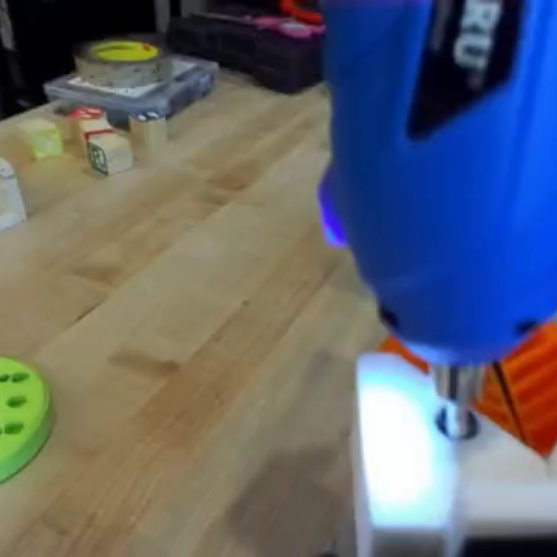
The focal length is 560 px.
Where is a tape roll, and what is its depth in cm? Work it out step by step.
Pixel: (119, 62)
Opposite edges: (76, 63), (169, 63)
Size in the image = 169 - 76 = 93 px
Real size ~ 10.6 cm
Depth = focal length * real size / size in the image = 560 * 10.6 / 93 = 63.8 cm
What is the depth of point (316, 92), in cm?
82.4
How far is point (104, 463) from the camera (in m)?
0.315
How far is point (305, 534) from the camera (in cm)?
29.3
